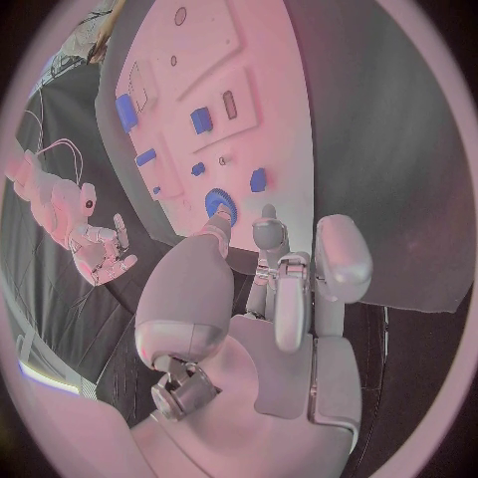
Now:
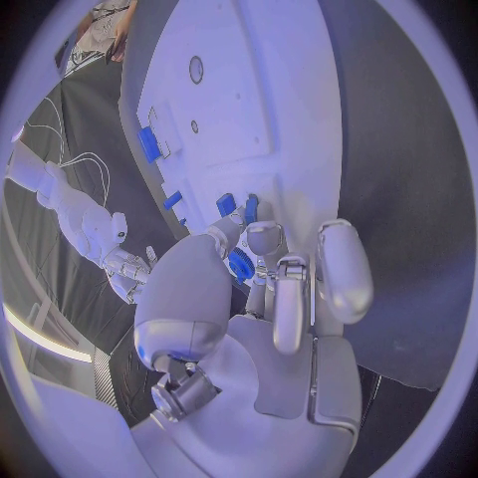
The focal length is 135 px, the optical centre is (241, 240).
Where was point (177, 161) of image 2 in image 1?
[153, 116]
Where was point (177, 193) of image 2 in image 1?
[151, 151]
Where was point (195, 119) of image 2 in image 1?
[175, 54]
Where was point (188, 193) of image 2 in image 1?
[162, 146]
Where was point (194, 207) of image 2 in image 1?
[168, 161]
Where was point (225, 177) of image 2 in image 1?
[200, 95]
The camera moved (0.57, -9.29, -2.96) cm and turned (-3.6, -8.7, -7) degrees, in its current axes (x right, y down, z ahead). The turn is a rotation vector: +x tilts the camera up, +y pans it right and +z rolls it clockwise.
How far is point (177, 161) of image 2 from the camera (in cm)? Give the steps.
Match in image 1: (153, 116)
Lens distortion: too large to triangulate
Depth by eye ≈ 21.0 cm
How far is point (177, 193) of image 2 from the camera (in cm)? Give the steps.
Match in image 1: (151, 151)
Lens distortion: too large to triangulate
Depth by eye ≈ 24.4 cm
